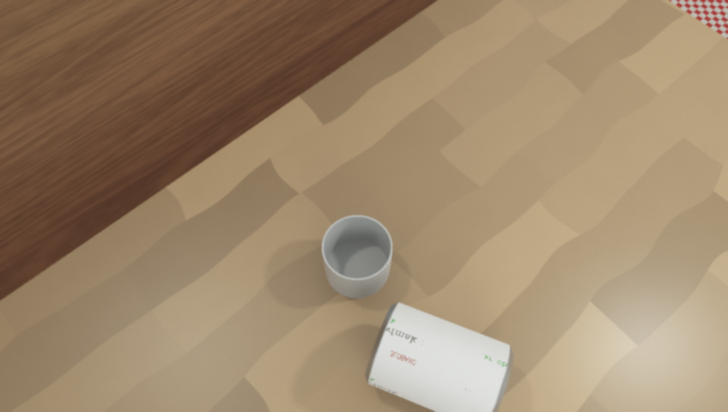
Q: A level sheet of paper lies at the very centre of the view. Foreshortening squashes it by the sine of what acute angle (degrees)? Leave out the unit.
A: 62
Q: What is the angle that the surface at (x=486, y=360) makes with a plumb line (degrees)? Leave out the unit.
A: 77
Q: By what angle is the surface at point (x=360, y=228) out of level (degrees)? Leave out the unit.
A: 89
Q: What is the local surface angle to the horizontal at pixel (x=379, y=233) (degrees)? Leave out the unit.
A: 90
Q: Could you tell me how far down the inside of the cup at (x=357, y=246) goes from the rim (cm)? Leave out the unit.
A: 5
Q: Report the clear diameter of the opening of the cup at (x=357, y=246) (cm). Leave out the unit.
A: 6
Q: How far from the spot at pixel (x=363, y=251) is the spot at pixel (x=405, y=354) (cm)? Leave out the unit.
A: 14
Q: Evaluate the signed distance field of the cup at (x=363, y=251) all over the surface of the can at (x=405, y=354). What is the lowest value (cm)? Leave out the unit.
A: 3
